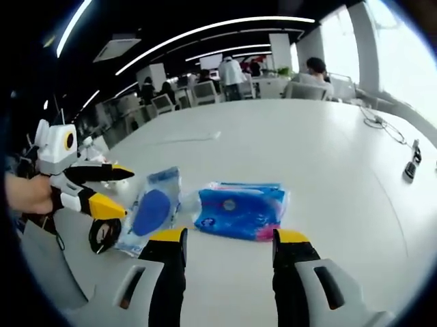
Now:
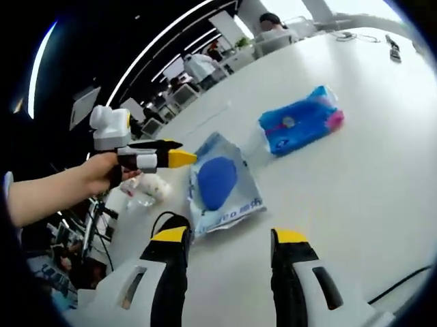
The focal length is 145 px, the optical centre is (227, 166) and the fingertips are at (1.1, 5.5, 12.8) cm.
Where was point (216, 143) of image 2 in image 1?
[171, 178]
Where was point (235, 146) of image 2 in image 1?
[178, 193]
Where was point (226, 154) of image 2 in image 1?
[170, 194]
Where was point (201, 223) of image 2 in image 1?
[123, 239]
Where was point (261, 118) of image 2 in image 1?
[202, 191]
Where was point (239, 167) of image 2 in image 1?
[170, 215]
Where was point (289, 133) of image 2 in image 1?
[221, 217]
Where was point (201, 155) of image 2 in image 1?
[157, 179]
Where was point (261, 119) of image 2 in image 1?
[203, 192]
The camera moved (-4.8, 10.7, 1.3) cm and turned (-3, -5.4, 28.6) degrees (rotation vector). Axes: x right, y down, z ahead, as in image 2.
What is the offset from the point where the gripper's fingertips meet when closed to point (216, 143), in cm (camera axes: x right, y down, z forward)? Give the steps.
Match in image 1: (171, 178)
Lens distortion: small
With the camera's turn undone = (171, 178) rotated by (3, 5.4, -28.6) degrees = (196, 192)
Parallax in y = 192 - 143 = 49 px
Pixels from centre = 192 - 166 = 26 px
Depth = (focal length * move down - pixels from centre * move ahead) / parallax = (145 * 10.7 - 26 * 1.3) / 49 = (1551.5 - 33.8) / 49 = 1517.7 / 49 = 31.0 cm
Right of the camera = (x - centre x) * depth / focal length = (216 - 227) * 31.0 / 145 = -2.4 cm
Down from the camera = (y - centre y) * depth / focal length = (143 - 166) * 31.0 / 145 = -4.9 cm
From the fingertips = (right, down, depth) - fingertips = (-2.4, -4.9, 31.0) - (1.1, 5.5, 12.8) = (-3.5, -10.4, 18.2) cm
Between the fingers? no
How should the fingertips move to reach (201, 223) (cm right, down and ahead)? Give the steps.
Match in image 1: (123, 239)
Lens distortion: too large to triangulate
Depth by eye ~ 19.6 cm
Right of the camera ~ -3.8 cm
Down from the camera ~ 8.4 cm
From the fingertips = (right, down, depth) - fingertips = (-3.8, 8.4, 19.6) - (1.1, 5.5, 12.8) = (-4.9, 2.9, 6.8) cm
Between the fingers? no
